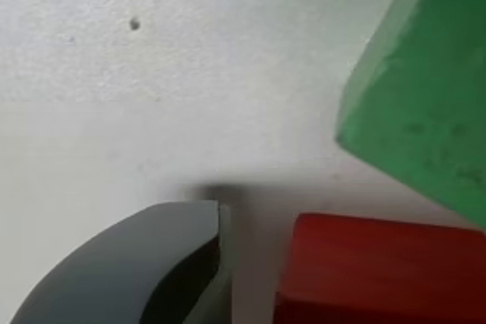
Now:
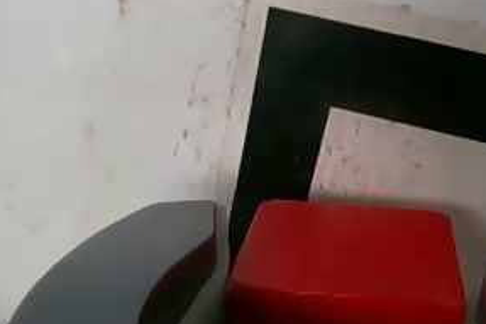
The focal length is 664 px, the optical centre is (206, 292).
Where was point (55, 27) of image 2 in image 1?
out of view
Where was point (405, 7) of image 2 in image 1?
out of view
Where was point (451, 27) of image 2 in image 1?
out of view
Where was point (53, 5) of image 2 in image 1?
out of view
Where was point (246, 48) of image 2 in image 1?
out of view
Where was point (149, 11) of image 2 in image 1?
out of view
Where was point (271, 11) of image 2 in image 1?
out of view
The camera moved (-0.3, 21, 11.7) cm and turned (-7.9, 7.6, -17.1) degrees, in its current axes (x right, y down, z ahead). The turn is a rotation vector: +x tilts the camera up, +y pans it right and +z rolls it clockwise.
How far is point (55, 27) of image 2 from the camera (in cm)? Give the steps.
Match in image 1: out of view, so can't triangulate
Depth ≈ 15.4 cm
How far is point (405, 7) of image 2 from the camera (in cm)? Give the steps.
Match in image 1: out of view, so can't triangulate
Depth ≈ 13.4 cm
